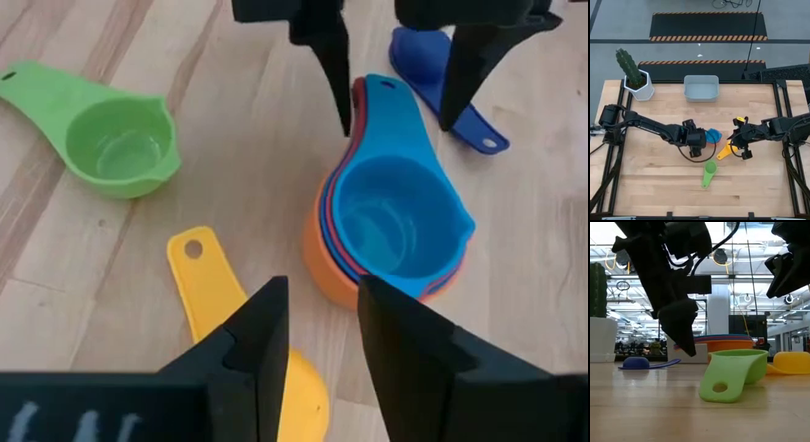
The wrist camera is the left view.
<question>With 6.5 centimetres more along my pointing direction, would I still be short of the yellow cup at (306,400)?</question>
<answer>No.</answer>
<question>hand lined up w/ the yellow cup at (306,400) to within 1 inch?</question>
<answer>No.</answer>
